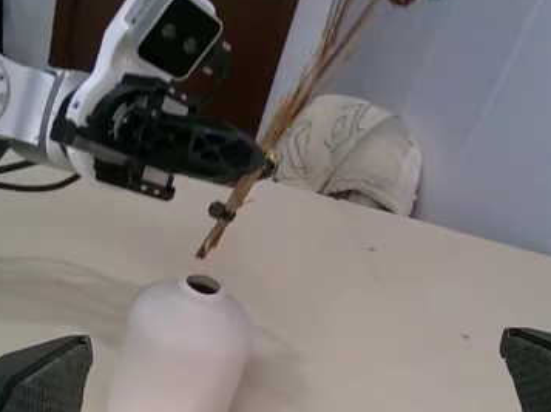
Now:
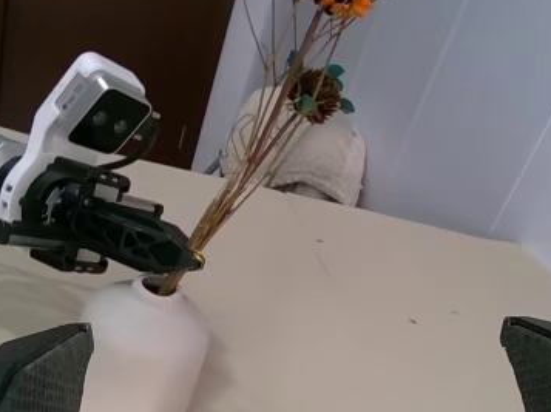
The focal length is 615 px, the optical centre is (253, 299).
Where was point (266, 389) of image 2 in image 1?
[310, 395]
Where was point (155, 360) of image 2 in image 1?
[201, 358]
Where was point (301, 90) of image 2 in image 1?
moved
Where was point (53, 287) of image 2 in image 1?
[105, 283]
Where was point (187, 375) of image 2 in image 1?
[232, 375]
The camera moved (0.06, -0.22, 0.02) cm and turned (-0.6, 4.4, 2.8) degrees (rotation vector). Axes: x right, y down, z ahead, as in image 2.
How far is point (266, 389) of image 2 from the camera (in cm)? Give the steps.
Match in image 1: (310, 395)
Lens distortion: small
Corrected for the turn = (310, 395) rotated by (0.6, -4.4, -2.8) degrees = (267, 386)
Shift in y = 386 - 389 = -3 px, too small to triangulate
Depth by eye ~ 47.5 cm
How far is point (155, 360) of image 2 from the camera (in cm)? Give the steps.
Match in image 1: (201, 358)
Lens distortion: small
Corrected for the turn = (201, 358) rotated by (0.6, -4.4, -2.8) degrees = (156, 356)
Shift in y = 356 - 360 = -4 px, too small to triangulate
Depth by eye ~ 32.8 cm
